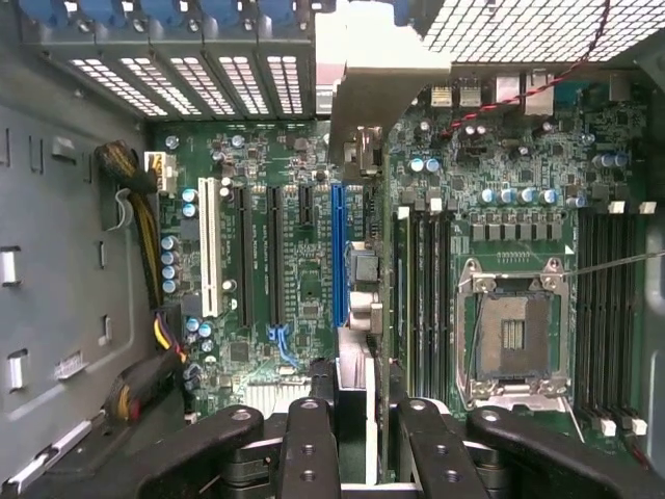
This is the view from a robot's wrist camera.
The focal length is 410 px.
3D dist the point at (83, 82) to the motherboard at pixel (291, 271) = 14.9 cm
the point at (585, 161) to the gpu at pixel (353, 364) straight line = 23.5 cm
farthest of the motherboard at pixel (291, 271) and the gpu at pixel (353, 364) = The motherboard
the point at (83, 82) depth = 18.6 cm
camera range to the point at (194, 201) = 25.6 cm
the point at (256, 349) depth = 26.7 cm
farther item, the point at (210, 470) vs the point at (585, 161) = The point at (585, 161)
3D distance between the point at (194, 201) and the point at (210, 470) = 19.4 cm
